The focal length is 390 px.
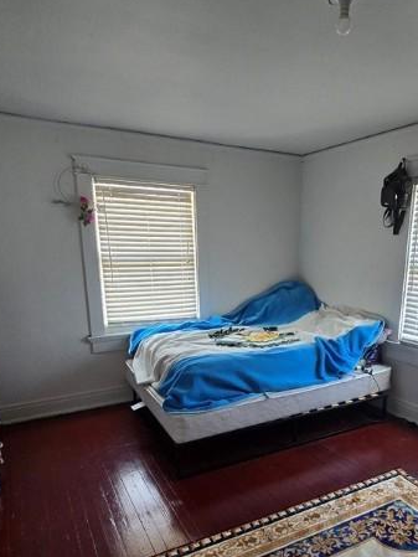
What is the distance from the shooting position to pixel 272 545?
178 cm

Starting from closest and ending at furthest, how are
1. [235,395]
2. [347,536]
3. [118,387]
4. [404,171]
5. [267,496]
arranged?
[347,536]
[267,496]
[235,395]
[404,171]
[118,387]

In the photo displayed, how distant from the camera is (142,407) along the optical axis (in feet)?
10.6

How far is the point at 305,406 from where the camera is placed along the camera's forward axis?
283 cm

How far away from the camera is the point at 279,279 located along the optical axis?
4615mm

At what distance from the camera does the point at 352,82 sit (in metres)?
2.56

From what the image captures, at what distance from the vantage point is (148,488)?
2.42m

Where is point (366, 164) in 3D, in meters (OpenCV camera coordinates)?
(1.52, -1.05, 3.75)

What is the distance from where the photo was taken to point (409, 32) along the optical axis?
195 cm

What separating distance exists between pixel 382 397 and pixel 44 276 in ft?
10.5

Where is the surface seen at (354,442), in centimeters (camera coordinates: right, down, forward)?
(116, 130, 279)

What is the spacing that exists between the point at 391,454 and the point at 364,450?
199 mm

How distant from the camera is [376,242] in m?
3.60

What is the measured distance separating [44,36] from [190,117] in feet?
4.37

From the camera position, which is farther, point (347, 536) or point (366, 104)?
point (366, 104)

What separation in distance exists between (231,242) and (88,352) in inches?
72.9

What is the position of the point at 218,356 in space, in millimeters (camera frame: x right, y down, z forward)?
(85, 579, 2745)

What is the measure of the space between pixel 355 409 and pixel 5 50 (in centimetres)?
356

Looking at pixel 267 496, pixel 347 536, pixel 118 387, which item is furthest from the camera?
pixel 118 387

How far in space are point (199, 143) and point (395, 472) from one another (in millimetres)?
3443

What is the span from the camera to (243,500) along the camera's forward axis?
2.19m

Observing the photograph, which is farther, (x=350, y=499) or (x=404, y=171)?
(x=404, y=171)
